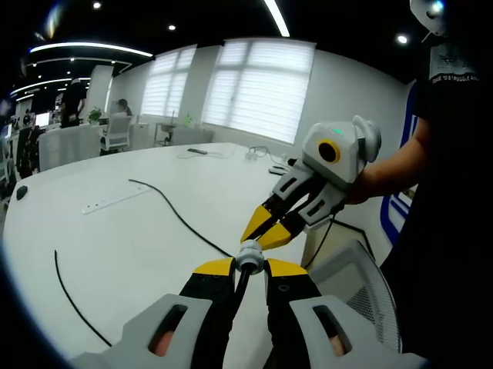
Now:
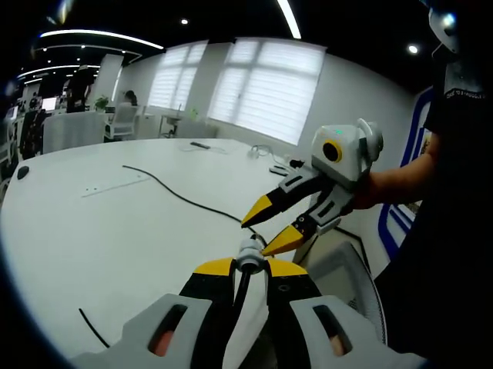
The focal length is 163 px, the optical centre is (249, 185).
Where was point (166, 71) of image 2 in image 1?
[157, 78]
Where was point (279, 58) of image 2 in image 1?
[269, 58]
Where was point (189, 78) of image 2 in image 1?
[180, 83]
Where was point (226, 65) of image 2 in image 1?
[216, 68]
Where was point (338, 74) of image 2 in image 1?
[329, 70]
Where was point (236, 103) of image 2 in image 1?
[229, 106]
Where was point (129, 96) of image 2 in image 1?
[121, 106]
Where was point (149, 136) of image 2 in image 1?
[145, 145]
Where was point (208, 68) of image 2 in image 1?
[199, 72]
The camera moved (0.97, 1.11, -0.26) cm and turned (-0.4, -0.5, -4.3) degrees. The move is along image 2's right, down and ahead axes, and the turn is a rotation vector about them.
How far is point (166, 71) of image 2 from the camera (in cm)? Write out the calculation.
Same point in image 1: (157, 78)
Lens distortion: too large to triangulate
Depth by eye ~ 320.3 cm
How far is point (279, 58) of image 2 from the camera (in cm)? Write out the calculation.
Same point in image 1: (269, 58)
Lens distortion: too large to triangulate
Depth by eye ~ 212.2 cm
